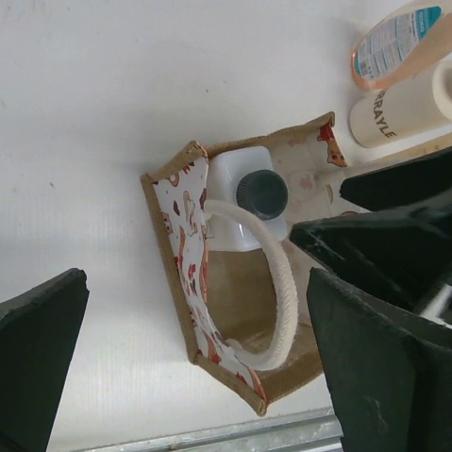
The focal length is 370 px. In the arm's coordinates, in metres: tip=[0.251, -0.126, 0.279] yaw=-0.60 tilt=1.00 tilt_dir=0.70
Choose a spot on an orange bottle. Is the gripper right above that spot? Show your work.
Orange bottle: pixel (410, 38)
Spot straight below the gripper: (106, 263)
Gap right in the image ≈ 0.327 m
Gap up in the image ≈ 0.265 m
Image right, in the arm's axes = (cos(yaw), sin(yaw)) = (cos(-0.60), sin(-0.60)) = (0.825, -0.565)
Image up, in the arm's axes = (-sin(yaw), cos(yaw)) = (0.565, 0.825)
Move = gap right * image right + gap up * image up = 0.327 * (0.825, -0.565) + 0.265 * (0.565, 0.825) = (0.419, 0.034) m
Target = tip + move = (0.251, -0.126) + (0.419, 0.034) = (0.670, -0.092) m
Length of the move = sqrt(0.419^2 + 0.034^2) = 0.420 m
Lined up (within 0.02 m)? 0.420 >= 0.02, so no
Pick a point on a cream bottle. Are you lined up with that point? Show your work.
Cream bottle: pixel (419, 99)
Spot straight below the gripper: (106, 263)
Gap right in the image ≈ 0.320 m
Gap up in the image ≈ 0.184 m
Image right, in the arm's axes = (cos(yaw), sin(yaw)) = (cos(-0.60), sin(-0.60)) = (0.825, -0.565)
Image up, in the arm's axes = (-sin(yaw), cos(yaw)) = (0.565, 0.825)
Move = gap right * image right + gap up * image up = 0.320 * (0.825, -0.565) + 0.184 * (0.565, 0.825) = (0.368, -0.029) m
Target = tip + move = (0.251, -0.126) + (0.368, -0.029) = (0.619, -0.155) m
Length of the move = sqrt(0.368^2 + (-0.029)^2) = 0.369 m
Lined up (within 0.02 m)? 0.369 >= 0.02, so no
